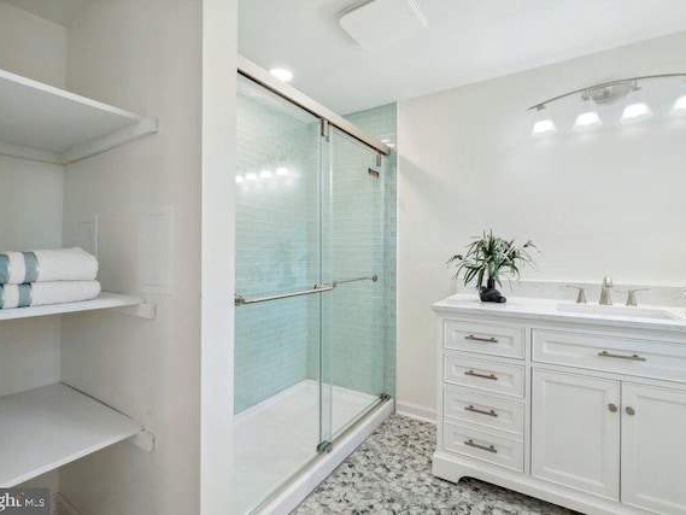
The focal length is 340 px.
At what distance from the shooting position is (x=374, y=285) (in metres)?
2.50

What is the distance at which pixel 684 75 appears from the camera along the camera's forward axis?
166 centimetres

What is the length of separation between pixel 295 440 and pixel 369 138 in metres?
1.94

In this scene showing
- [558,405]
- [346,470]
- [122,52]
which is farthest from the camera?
[346,470]

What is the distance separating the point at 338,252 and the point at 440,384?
38.0 inches

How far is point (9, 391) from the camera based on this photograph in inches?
53.3

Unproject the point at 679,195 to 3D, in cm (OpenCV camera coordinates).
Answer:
(173, -32, 169)

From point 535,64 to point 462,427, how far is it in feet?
7.05

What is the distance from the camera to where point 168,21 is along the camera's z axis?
3.61 ft

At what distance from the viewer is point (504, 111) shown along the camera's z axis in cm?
214

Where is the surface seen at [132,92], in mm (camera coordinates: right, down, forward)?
(-744, -585, 1217)

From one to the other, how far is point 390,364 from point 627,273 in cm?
160

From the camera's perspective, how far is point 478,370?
1.71 meters

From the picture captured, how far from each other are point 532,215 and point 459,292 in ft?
2.15

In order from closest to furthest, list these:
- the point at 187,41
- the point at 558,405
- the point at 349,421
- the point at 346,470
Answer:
1. the point at 187,41
2. the point at 558,405
3. the point at 346,470
4. the point at 349,421

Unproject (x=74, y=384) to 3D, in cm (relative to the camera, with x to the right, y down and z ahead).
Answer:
(-112, 53, 144)

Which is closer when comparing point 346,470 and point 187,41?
point 187,41

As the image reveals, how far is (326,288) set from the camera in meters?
2.00

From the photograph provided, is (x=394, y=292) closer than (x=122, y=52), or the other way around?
(x=122, y=52)

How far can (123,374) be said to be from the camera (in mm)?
1243

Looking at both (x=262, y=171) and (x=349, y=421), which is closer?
(x=262, y=171)

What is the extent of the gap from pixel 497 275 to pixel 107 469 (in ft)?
6.54

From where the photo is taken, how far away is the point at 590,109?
1.89m
